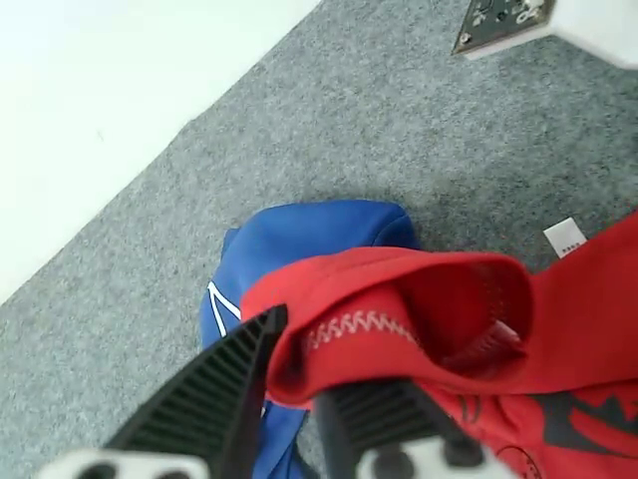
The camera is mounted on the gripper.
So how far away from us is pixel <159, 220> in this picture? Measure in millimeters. 400
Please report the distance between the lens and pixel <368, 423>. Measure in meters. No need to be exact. 0.09
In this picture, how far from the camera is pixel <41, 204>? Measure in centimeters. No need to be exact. 44
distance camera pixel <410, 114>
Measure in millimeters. 299
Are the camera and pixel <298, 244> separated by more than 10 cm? Yes
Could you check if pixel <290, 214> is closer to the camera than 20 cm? No
